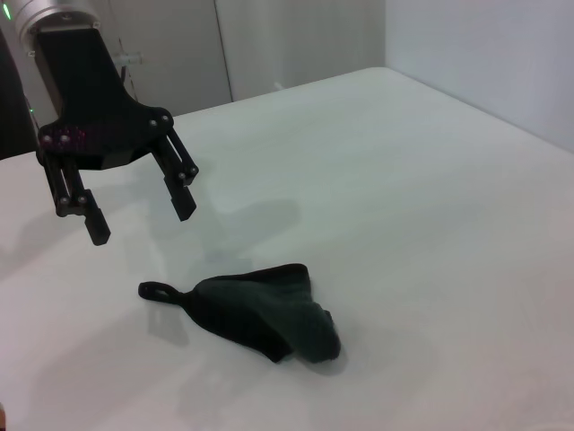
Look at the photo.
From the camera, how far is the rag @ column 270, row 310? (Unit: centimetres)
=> 39 centimeters
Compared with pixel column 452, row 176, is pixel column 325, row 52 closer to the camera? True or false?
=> false
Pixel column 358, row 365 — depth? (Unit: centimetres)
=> 37 centimeters
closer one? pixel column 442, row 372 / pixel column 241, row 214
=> pixel column 442, row 372
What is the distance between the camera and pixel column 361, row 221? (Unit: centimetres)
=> 51 centimeters
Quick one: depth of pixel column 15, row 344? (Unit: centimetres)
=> 42 centimeters
